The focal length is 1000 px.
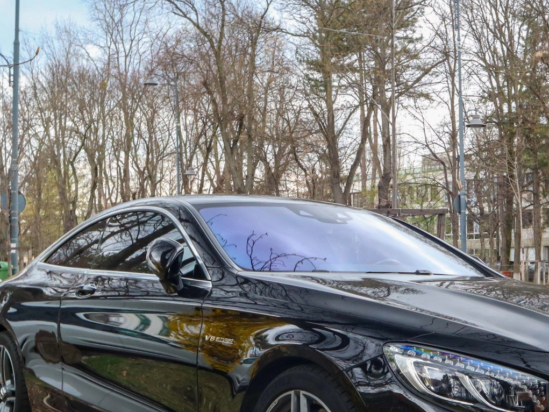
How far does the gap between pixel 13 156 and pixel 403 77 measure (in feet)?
51.0

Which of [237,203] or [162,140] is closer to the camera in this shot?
[237,203]

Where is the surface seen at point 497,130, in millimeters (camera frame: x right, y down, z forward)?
(9573, -3228, 42529)

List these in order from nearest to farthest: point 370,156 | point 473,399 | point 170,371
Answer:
1. point 473,399
2. point 170,371
3. point 370,156

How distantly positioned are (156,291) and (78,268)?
46.9 inches

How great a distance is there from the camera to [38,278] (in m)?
6.35

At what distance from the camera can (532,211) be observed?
1813 inches

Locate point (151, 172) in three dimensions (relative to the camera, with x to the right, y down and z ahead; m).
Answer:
(-6.11, -1.61, 51.59)

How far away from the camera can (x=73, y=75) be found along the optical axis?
167 ft

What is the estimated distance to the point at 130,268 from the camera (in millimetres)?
5363

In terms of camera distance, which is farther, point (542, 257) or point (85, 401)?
point (542, 257)

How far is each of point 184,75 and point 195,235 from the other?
35989 mm

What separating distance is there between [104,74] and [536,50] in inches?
897

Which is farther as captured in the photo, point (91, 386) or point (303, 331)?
point (91, 386)

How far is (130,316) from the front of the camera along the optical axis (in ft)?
16.7

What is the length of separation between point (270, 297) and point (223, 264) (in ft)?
1.68

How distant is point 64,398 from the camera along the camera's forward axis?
5677mm

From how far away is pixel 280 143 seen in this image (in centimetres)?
4050

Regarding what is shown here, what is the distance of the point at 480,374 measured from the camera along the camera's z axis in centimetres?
340

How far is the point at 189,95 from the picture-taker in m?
40.4

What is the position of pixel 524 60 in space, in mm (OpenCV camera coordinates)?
(9591, -5578, 38135)

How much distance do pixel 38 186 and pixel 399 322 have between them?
53.4 meters

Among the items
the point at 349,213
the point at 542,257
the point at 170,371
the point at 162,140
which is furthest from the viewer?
the point at 542,257
